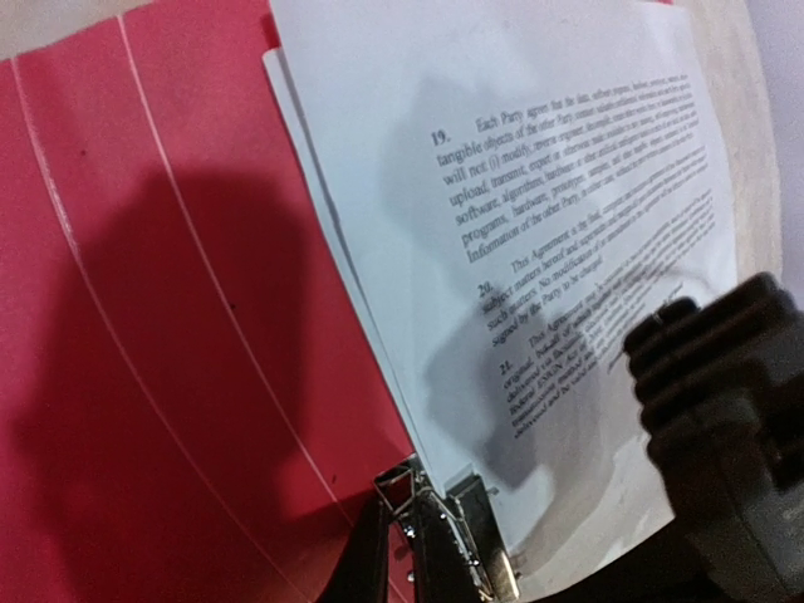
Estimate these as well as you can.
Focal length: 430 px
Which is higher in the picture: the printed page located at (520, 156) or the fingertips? the printed page located at (520, 156)
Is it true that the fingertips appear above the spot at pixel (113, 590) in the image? yes
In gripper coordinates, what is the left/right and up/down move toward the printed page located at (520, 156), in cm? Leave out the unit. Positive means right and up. 3, 8
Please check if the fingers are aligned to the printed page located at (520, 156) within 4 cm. no
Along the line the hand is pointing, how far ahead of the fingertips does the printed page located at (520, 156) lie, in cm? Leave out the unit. 5
